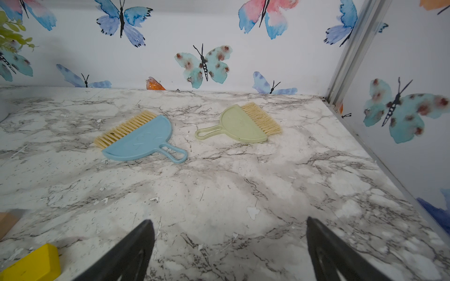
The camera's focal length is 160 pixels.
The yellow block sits 17.5 centimeters from the gripper's fingertips.
